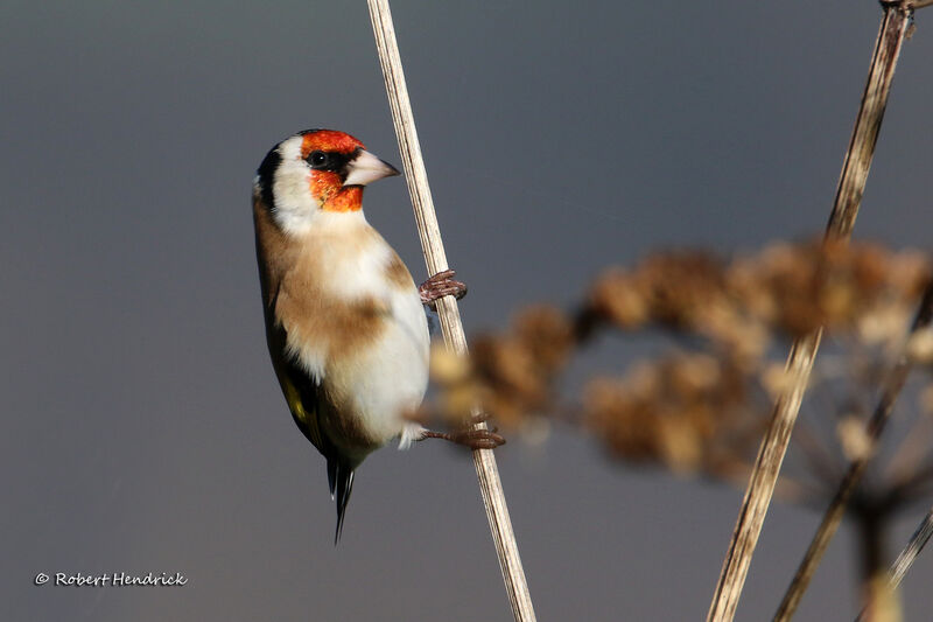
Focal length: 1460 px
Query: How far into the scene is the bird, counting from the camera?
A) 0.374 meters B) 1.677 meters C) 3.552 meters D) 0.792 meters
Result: A
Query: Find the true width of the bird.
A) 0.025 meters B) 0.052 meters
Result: B
